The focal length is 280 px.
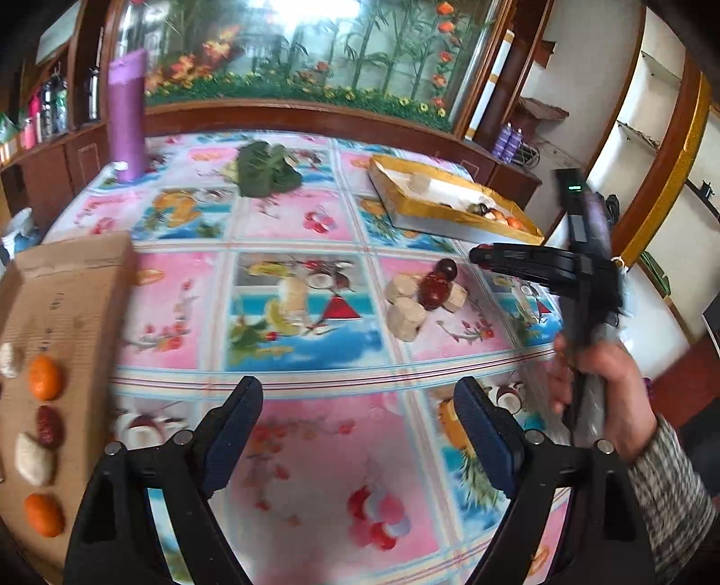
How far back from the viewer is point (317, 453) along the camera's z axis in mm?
156

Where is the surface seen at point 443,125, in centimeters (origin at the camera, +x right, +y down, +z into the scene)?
(44.6, -93.9, 119.7)

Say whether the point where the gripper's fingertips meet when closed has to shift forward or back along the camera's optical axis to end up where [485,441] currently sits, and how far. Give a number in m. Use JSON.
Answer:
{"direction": "back", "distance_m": 0.052}

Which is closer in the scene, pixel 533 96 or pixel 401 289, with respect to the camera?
pixel 401 289

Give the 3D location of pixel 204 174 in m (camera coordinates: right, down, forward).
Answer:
(-0.240, -0.199, 0.347)

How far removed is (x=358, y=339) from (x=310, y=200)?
220 mm

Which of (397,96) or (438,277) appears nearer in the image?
(438,277)

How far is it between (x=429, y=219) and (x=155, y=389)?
0.35 meters

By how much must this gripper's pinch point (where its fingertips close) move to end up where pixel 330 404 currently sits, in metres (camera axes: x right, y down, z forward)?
(-0.019, 0.035, 0.051)

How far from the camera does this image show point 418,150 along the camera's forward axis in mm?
1243

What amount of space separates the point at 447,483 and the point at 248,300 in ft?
0.69

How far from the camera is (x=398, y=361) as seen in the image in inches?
8.65

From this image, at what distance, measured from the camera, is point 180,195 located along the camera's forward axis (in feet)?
0.99

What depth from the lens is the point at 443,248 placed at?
0.35 metres

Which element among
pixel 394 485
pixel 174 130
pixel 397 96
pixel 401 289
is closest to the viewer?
pixel 394 485

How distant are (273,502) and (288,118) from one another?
1288 mm

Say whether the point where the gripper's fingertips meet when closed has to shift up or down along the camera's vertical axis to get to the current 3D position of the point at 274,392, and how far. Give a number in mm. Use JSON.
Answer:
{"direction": "down", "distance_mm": 26}

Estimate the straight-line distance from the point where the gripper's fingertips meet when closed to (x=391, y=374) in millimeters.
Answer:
86

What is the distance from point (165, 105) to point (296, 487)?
1.43m

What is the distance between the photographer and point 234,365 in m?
0.18

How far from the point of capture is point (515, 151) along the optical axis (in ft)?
3.84

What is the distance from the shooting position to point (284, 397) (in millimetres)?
176

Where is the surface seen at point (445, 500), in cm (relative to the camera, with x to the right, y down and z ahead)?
(6.0, 13.6, 14.8)

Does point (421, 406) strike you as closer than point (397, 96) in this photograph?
Yes

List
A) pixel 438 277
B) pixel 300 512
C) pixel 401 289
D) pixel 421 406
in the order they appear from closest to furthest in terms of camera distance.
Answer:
1. pixel 300 512
2. pixel 421 406
3. pixel 401 289
4. pixel 438 277

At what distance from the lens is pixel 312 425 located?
0.551 feet

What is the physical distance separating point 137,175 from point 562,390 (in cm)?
60.6
